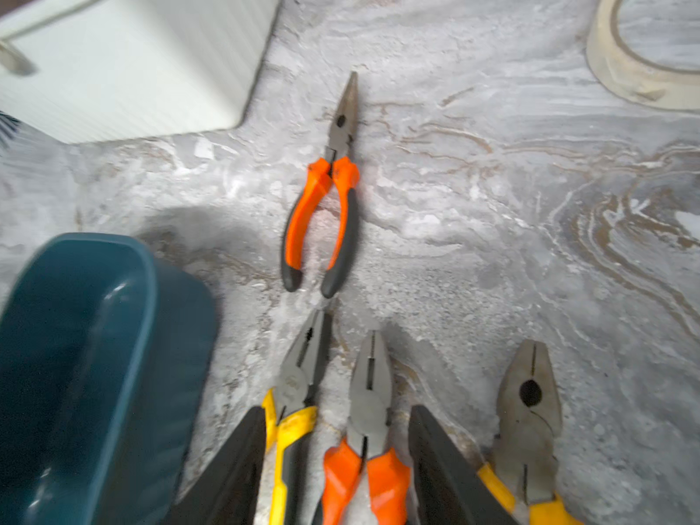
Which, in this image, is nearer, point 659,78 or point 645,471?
point 645,471

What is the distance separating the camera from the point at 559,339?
0.495 feet

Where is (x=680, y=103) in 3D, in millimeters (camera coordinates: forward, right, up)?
(159, 173, 78)

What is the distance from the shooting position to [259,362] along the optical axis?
0.201 m

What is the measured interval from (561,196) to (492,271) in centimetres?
5.5

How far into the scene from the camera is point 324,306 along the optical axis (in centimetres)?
19.7

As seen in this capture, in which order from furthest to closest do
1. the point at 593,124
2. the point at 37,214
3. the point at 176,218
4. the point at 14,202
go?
the point at 14,202 → the point at 37,214 → the point at 176,218 → the point at 593,124

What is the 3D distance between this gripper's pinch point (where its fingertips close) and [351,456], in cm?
6.9

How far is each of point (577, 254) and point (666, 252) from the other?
1.37 inches

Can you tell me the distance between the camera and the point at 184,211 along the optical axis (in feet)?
0.893

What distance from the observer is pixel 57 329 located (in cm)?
23.5

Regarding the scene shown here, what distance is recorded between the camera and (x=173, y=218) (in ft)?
0.902

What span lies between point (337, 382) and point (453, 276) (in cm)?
9.2

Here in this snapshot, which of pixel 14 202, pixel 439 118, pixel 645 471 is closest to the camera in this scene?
pixel 645 471

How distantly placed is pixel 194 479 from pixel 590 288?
257mm

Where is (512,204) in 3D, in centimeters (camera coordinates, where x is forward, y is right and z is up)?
(17.6, 9.5, 3.2)

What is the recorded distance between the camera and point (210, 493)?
6.1 cm

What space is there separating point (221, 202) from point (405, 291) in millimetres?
181

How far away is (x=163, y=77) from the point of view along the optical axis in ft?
0.731

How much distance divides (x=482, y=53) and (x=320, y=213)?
0.521ft

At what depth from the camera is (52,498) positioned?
22.4cm

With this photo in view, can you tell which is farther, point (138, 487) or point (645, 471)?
point (138, 487)

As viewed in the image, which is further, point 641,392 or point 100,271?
point 100,271

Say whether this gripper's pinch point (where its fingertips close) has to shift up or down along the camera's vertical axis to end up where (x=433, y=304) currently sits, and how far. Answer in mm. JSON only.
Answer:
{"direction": "up", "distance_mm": 26}

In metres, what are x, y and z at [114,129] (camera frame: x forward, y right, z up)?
(0.308, -0.256, 0.135)

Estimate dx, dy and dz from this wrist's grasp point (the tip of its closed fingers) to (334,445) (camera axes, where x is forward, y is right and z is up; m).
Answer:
(0.075, -0.007, -0.049)

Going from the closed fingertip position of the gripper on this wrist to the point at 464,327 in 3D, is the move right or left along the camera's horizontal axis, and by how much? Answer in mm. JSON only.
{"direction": "right", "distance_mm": 66}
